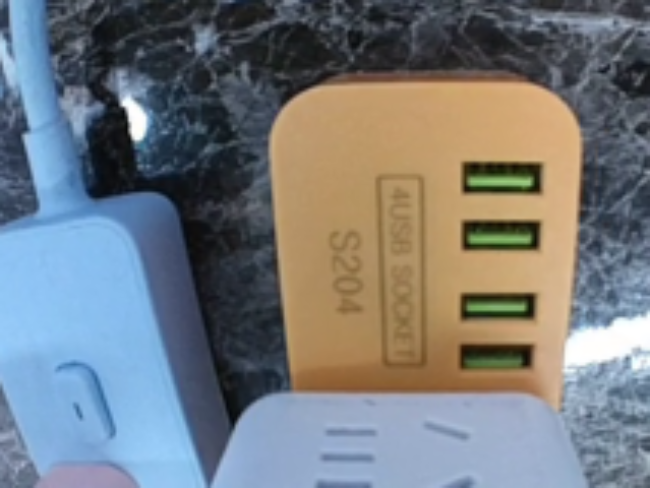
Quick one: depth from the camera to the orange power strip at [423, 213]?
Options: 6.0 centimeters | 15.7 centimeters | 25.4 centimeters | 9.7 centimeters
9.7 centimeters
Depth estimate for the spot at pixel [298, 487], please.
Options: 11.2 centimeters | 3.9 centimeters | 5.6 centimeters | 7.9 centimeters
7.9 centimeters
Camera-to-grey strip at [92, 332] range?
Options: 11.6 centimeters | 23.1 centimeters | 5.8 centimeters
11.6 centimeters
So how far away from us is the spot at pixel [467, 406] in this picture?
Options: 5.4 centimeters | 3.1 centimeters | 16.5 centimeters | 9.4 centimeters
9.4 centimeters
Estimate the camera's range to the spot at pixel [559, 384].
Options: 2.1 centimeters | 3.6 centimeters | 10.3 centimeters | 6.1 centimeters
10.3 centimeters
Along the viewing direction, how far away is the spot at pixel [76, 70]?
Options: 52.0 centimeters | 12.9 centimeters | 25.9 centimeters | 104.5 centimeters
12.9 centimeters
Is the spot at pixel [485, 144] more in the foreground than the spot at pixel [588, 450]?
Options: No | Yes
Yes
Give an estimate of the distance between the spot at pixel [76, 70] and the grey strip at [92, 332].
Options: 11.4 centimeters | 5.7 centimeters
5.7 centimeters
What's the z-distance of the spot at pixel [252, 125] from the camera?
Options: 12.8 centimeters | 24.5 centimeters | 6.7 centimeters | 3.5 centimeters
12.8 centimeters
